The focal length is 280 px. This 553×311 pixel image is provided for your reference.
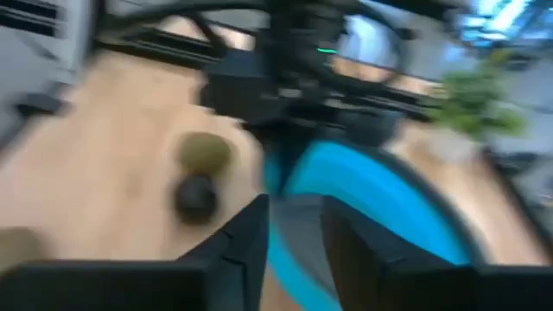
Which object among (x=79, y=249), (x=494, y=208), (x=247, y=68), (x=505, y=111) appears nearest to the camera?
(x=247, y=68)

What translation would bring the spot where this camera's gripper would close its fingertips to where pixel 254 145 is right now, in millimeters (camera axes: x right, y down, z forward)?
(-40, -36, 301)

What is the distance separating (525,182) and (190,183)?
0.566 meters

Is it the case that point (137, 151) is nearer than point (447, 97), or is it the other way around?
point (137, 151)

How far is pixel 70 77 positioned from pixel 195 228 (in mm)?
305

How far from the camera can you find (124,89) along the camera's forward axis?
426mm

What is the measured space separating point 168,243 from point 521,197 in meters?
0.550

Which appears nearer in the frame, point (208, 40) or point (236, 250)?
point (236, 250)

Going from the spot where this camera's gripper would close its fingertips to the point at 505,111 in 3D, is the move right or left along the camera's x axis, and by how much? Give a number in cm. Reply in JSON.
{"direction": "right", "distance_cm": 32.4}

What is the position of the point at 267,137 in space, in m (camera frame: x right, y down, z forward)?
(-0.006, -0.015, 0.217)

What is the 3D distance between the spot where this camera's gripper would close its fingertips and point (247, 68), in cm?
9.7

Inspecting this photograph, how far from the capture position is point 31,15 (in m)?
0.463

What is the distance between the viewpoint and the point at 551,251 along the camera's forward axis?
40.5 centimetres

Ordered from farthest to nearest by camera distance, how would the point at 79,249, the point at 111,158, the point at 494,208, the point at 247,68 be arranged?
the point at 494,208 > the point at 111,158 > the point at 79,249 > the point at 247,68

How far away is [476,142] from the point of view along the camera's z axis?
1.448 ft

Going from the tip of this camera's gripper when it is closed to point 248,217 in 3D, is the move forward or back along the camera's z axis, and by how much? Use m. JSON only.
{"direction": "back", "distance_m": 0.026}

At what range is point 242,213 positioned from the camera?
8.6 centimetres

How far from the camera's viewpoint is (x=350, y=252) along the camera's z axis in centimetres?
7.5

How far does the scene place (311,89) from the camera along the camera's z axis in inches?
7.44

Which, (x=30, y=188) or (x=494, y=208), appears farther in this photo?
(x=494, y=208)

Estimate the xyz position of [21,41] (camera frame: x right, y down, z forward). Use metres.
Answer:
(-0.400, -0.183, 0.440)

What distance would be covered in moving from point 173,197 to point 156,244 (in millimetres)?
51

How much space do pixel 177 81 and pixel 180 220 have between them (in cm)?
26.0

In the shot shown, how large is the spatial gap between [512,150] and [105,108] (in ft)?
2.307

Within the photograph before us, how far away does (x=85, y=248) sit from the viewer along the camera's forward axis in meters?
0.268

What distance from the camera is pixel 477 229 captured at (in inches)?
16.07

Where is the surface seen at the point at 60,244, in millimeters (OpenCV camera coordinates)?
(-204, 83, 265)
